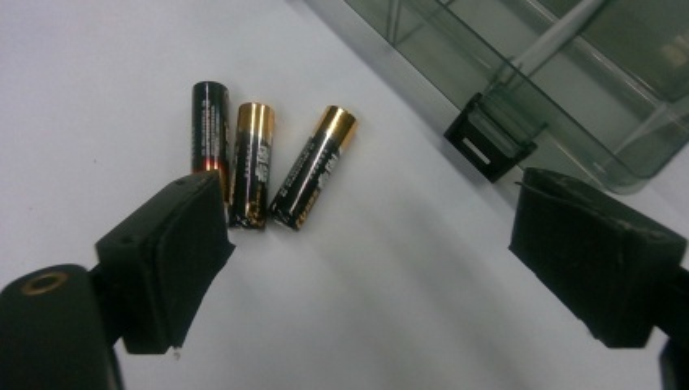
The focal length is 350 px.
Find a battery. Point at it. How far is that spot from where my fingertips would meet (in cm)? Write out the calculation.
Where the fingertips would meet: at (371, 215), depth ≈ 11.2 cm
Battery: at (247, 207), depth ≈ 12.8 cm
Ahead = object depth - fingertip depth = 12.8 - 11.2 = 1.6 cm
Right of the fingertips ≈ -4.4 cm
Down from the fingertips ≈ -0.2 cm
Straight-line distance = √(ahead² + right² + down²) = √(1.6² + (-4.4)² + (-0.2)²) = 4.7 cm
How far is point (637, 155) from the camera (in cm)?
12.0
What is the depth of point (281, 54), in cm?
15.2
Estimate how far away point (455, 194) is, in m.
0.14
